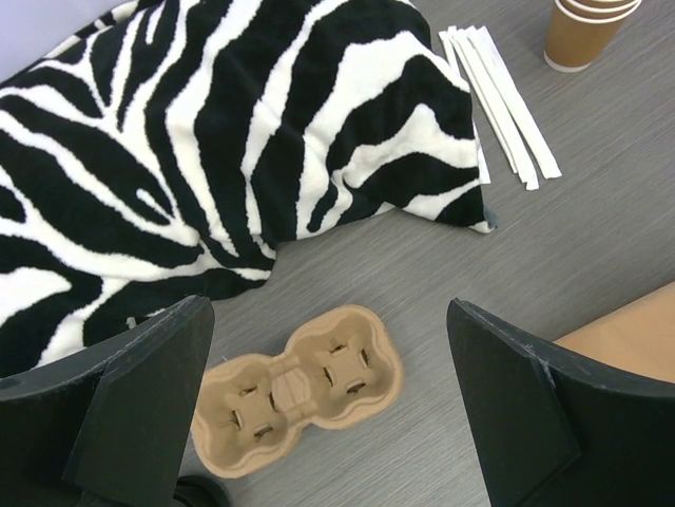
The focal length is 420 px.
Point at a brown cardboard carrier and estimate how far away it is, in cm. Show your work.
Position in the image: (335, 375)
Edge pixels: (193, 439), (392, 344)
Span in the image = sqrt((392 - 193)^2 + (439 - 344)^2) = 221 px
Real span: about 21.3 cm
Distance from the camera = focal length * real span / span in the image = 420 * 21.3 / 221 = 40.5 cm
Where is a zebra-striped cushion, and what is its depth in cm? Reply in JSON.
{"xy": [193, 134], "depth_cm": 37.9}
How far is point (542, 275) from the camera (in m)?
0.453
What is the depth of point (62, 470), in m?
0.067
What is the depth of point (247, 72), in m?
0.385
